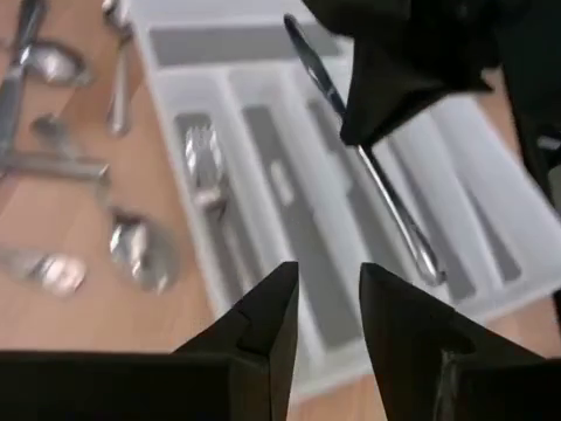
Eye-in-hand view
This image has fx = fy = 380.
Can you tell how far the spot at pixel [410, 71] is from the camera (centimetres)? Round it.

18

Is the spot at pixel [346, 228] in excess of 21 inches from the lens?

Nope

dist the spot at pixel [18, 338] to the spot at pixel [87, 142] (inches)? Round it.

6

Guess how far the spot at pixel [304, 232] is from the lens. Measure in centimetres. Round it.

31

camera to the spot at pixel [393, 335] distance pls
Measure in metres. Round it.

0.08

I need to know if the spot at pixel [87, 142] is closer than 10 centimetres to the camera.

Nope

